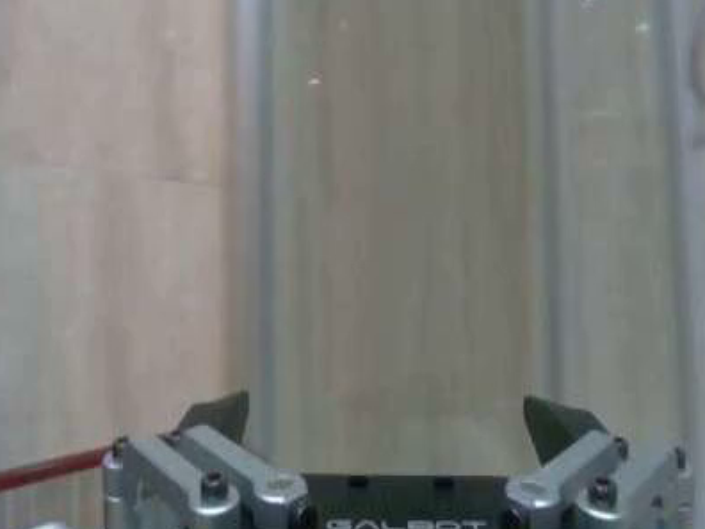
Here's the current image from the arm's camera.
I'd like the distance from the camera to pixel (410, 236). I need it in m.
approximately 0.971 m
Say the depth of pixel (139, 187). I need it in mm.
approximately 646 mm
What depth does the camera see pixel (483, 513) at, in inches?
approximately 5.3 in
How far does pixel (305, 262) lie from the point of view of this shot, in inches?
approximately 30.5 in
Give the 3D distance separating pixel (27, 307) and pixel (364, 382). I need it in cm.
approximately 46.4 cm
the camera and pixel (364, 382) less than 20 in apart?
no
